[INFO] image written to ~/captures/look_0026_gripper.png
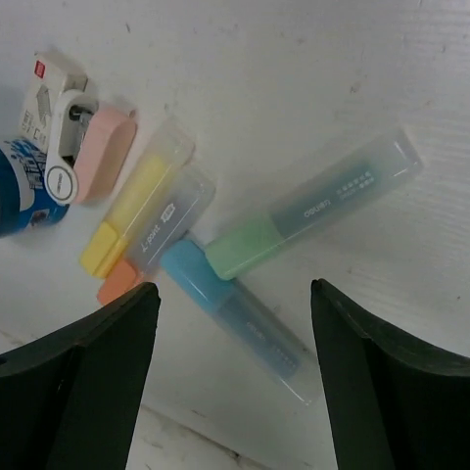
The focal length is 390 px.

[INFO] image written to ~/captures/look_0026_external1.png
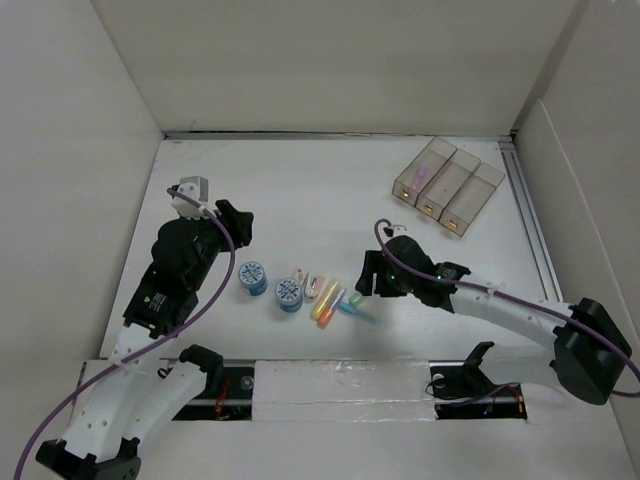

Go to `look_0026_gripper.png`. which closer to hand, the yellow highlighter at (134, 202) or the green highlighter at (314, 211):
The green highlighter
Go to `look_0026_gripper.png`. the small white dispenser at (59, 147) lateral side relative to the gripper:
Left
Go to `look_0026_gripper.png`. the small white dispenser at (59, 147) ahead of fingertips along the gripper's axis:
10.4 cm
